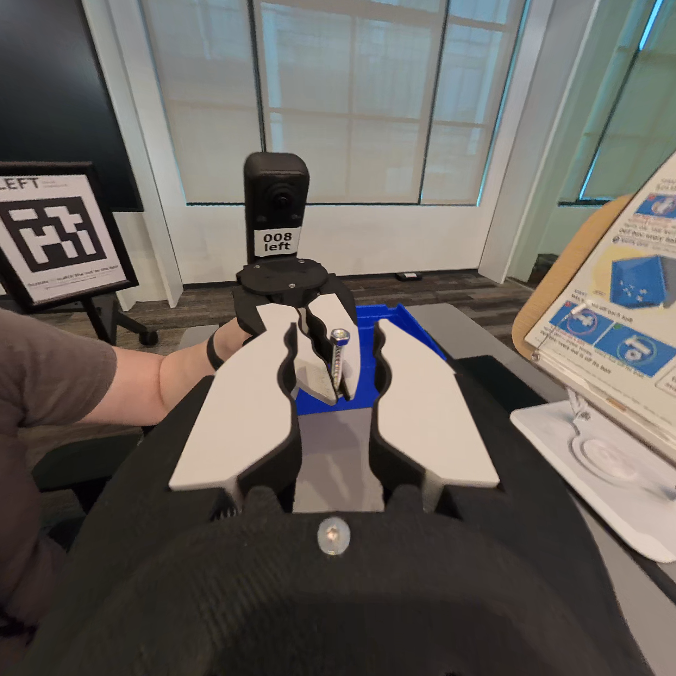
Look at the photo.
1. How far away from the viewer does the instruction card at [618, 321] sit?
1 foot from the camera.
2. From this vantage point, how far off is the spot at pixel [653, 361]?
1 foot.
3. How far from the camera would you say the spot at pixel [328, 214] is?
The camera is 9 feet from the spot at pixel [328, 214].
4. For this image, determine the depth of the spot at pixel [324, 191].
I'd say 9 feet.
